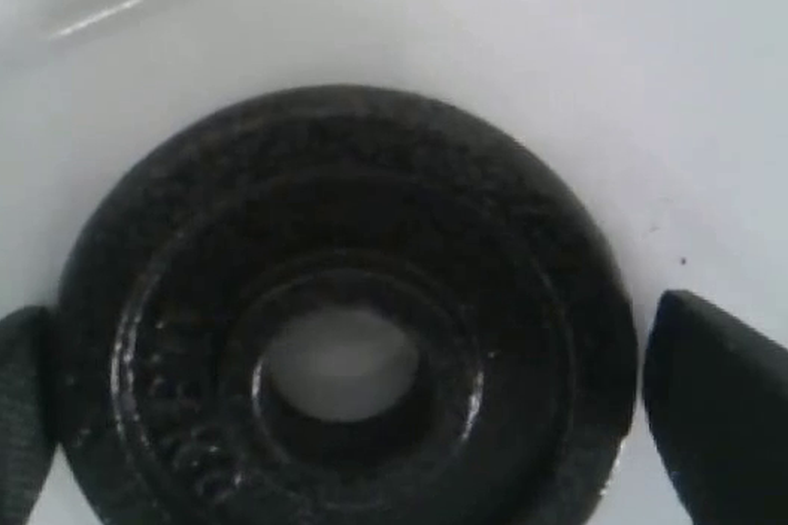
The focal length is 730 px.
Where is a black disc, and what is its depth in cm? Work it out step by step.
Location: (300, 203)
Endpoints: (57, 314), (630, 314)
Apparent size = 630 - 57 = 573 px
Real size ≈ 8.1 cm
Depth = focal length · real size / apparent size = 730 · 8.1 / 573 = 10.3 cm
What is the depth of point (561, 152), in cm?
12.2
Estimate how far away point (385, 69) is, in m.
0.12
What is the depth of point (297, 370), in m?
0.11
